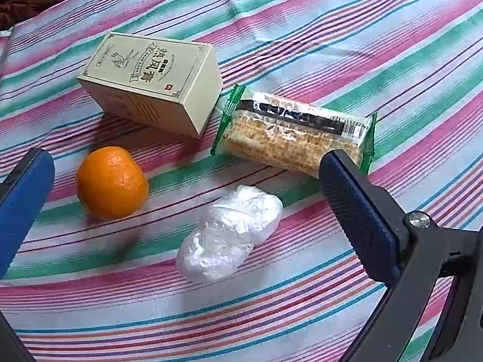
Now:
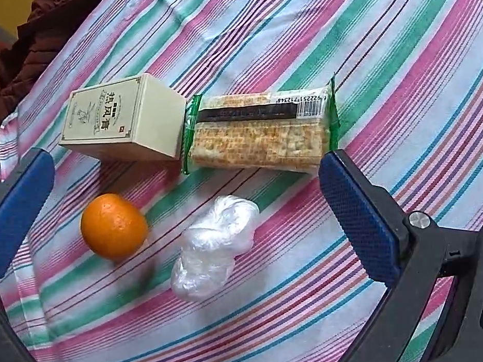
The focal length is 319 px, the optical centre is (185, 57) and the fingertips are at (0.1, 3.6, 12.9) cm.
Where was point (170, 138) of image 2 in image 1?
[203, 115]
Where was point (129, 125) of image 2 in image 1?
[179, 86]
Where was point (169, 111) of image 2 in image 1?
[211, 89]
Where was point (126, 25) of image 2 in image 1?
out of view
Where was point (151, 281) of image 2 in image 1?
[129, 252]
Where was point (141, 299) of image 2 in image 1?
[111, 269]
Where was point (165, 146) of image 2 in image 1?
[197, 121]
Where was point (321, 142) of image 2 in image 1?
[357, 162]
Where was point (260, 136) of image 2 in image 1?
[303, 141]
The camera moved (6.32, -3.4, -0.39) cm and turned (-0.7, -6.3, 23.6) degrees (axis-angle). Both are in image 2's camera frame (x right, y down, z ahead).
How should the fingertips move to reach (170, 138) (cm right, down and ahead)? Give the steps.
Same point in image 1: (203, 115)
Lens distortion: small
Without the rotation = (203, 115) rotated by (0.7, 6.3, -23.6) degrees = (259, 93)
Disparity in x = 259 − 170 = 89 px
Pixels from centre = 259 − 185 = 74 px
Depth = (focal length × move right − pixels from centre × move ahead) ÷ disparity = (319 × 6.32 − 74 × (-0.39)) ÷ 89 = (2016.08 − (-28.86)) ÷ 89 = 2044.94 ÷ 89 = 23.0 cm
Right of the camera = (x − centre x) × depth ÷ focal length = (170 − 185) × 23.0 ÷ 319 = -1.1 cm
Down from the camera = (y − centre y) × depth ÷ focal length = (138 − 57) × 23.0 ÷ 319 = 5.8 cm
Offset = (right, down, depth) − fingertips = (-1.1, 5.8, 23.0) − (0.1, 3.6, 12.9) = (-1.2, 2.2, 10.1) cm
Between the fingers? no
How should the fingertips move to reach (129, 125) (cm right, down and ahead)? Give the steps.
Same point in image 1: (179, 86)
Lens distortion: small
Without the rotation = (179, 86) rotated by (0.7, 6.3, -23.6) degrees = (225, 75)
Disparity in x = 225 − 129 = 96 px
Pixels from centre = 225 − 185 = 40 px
Depth = (focal length × move right − pixels from centre × move ahead) ÷ disparity = (319 × 6.32 − 40 × (-0.39)) ÷ 96 = (2016.08 − (-15.6)) ÷ 96 = 2031.68 ÷ 96 = 21.2 cm
Right of the camera ≈ -3.9 cm
Down from the camera ≈ 4.6 cm
Offset = (right, down, depth) − fingertips = (-3.9, 4.6, 21.2) − (0.1, 3.6, 12.9) = (-4.0, 1.0, 8.3) cm
Between the fingers? no
